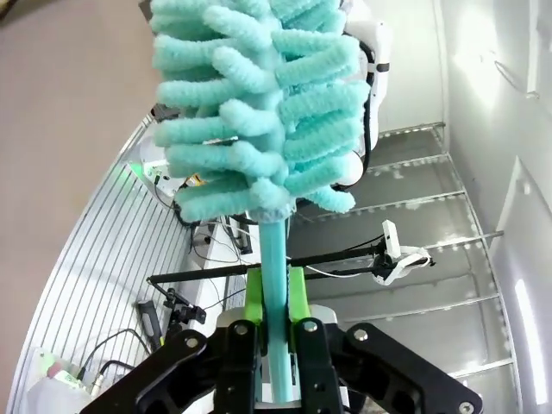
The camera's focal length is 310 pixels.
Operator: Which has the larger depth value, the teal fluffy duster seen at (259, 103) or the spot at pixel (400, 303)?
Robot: The spot at pixel (400, 303).
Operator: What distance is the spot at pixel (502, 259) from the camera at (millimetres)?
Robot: 2427 millimetres.
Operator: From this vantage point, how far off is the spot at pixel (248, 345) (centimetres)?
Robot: 9.8 centimetres.
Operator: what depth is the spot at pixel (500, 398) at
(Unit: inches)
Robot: 66.2 inches.
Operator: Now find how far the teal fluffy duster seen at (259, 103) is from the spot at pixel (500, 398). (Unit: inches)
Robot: 110.0 inches.
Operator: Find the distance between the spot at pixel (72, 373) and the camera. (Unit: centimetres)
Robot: 52.6 centimetres.
